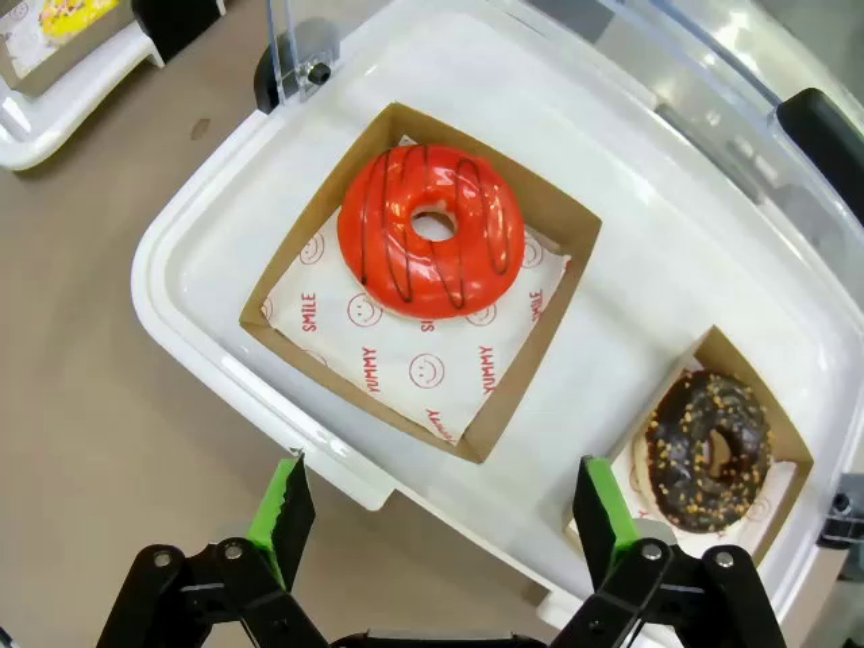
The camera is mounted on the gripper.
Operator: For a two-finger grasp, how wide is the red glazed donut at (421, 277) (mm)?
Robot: About 90 mm.
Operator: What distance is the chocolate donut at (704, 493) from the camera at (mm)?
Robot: It's roughly 220 mm from the lens.
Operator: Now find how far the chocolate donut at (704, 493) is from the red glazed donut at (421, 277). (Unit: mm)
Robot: roughly 184 mm
